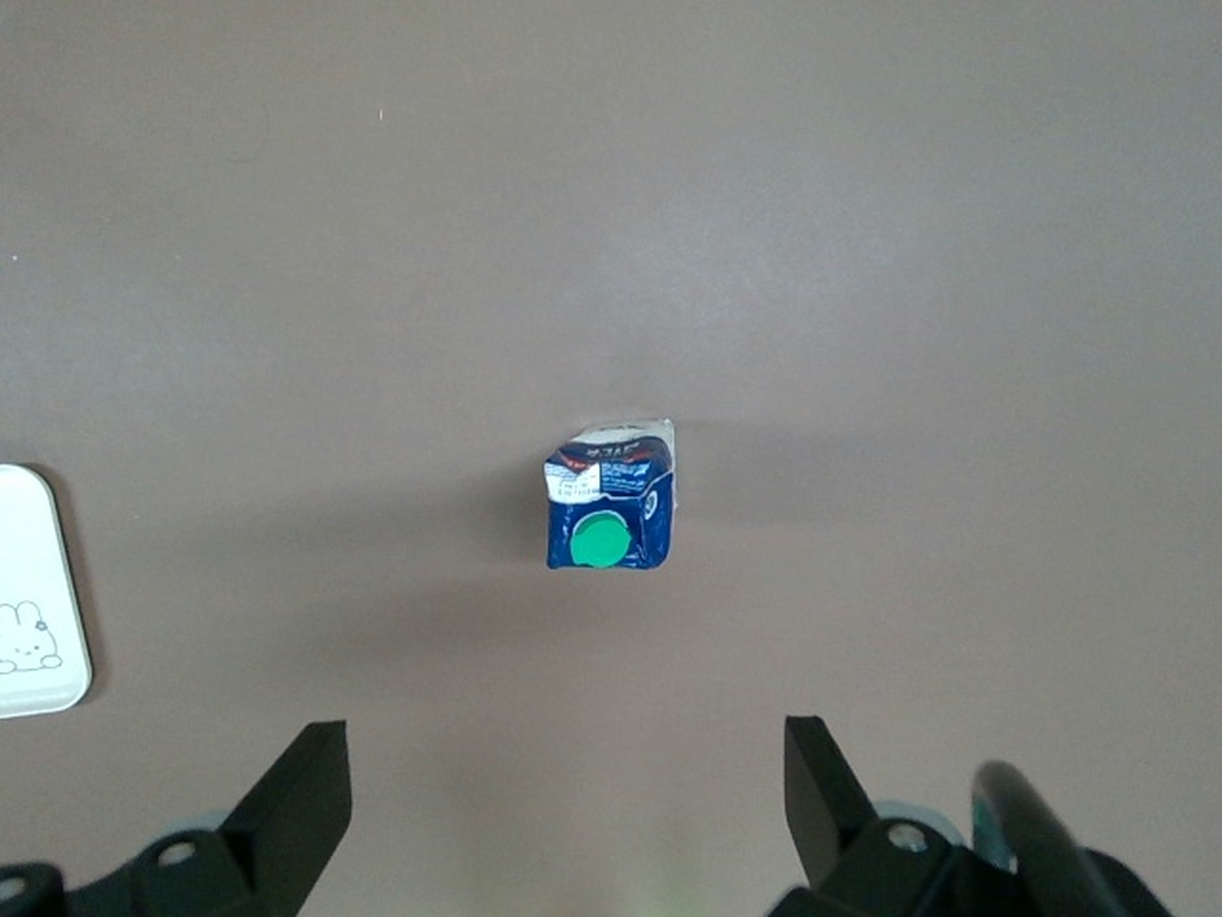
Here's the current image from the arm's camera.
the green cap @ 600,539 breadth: 3 centimeters.
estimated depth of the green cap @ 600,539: 42 centimeters.
